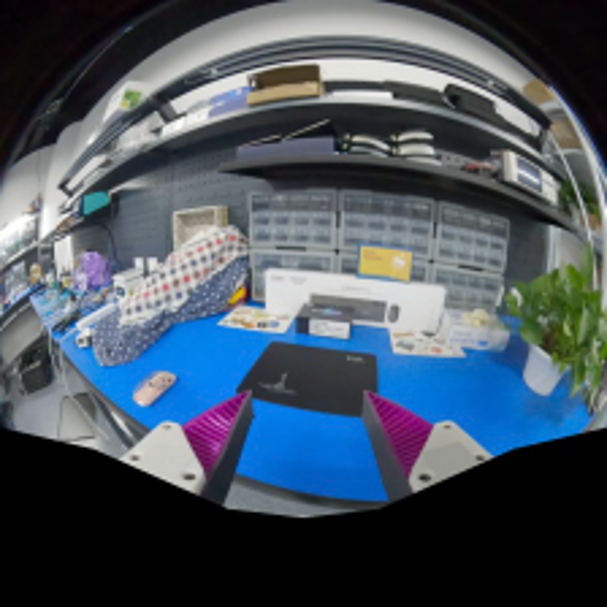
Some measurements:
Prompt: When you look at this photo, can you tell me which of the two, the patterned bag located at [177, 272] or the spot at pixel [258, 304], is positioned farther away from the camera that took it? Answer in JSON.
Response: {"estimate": "spot at pixel [258, 304]"}

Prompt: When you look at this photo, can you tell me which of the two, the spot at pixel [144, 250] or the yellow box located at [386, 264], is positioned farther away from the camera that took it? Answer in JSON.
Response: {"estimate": "spot at pixel [144, 250]"}

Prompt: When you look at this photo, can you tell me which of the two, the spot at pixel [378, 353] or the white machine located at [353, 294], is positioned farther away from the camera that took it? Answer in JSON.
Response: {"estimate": "white machine located at [353, 294]"}

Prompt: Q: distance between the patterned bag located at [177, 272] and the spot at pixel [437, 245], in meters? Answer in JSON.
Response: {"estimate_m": 0.787}

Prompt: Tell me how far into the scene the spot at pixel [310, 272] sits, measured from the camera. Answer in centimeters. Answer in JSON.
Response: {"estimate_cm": 69.0}

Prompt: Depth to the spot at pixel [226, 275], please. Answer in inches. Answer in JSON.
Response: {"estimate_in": 29.2}

